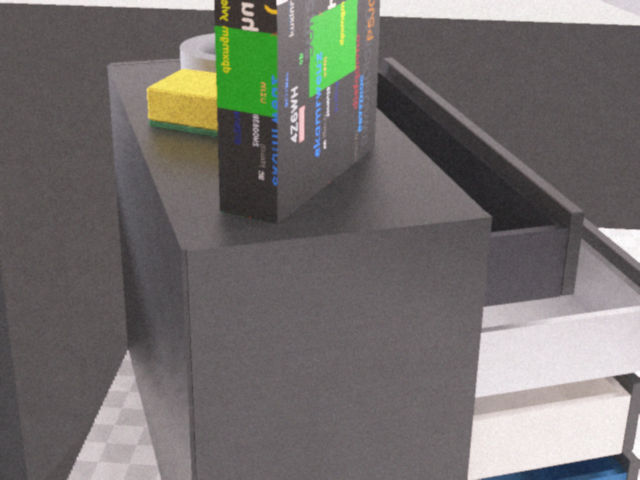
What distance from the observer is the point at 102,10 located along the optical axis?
5698 mm

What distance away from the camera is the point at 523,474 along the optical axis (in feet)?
3.75

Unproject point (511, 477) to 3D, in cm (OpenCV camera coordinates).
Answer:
(20.2, 25.0, 113.7)

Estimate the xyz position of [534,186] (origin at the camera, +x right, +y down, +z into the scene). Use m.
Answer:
(0.190, -0.047, 0.956)

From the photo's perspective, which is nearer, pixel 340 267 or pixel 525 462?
pixel 340 267

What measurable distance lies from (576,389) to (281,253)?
0.42 meters

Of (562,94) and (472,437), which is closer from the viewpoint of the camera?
(472,437)

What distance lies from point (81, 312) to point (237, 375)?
2022 mm

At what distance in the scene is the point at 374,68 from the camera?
0.96 m

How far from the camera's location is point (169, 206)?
2.848 ft

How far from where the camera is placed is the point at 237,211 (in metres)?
0.85

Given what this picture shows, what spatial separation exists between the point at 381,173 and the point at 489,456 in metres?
0.28

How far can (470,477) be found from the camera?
99.1cm

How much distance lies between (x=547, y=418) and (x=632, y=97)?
3750 mm

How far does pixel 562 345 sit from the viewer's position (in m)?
0.96

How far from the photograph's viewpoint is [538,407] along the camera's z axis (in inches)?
38.76

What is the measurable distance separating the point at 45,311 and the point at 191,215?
6.721 ft

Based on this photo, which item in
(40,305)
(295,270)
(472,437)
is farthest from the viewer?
(40,305)

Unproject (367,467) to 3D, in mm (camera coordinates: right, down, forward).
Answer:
(41, 196, 931)

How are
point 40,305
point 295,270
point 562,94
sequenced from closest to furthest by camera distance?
point 295,270 → point 40,305 → point 562,94

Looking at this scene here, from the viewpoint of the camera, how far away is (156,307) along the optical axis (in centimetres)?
100.4

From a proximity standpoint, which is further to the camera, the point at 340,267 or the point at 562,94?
the point at 562,94

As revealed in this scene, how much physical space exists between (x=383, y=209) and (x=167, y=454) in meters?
0.36
